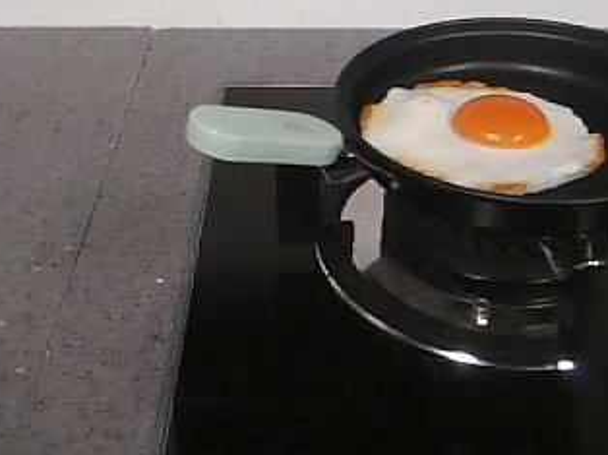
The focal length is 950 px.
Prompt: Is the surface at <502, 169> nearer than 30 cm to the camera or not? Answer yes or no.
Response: no

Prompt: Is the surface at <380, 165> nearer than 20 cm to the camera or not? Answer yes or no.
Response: no

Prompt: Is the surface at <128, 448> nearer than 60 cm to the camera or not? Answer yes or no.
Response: yes

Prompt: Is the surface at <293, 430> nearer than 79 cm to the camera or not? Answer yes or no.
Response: yes

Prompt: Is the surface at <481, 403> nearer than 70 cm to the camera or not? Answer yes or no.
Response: yes

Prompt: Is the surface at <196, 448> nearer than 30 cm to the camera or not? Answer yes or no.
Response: no

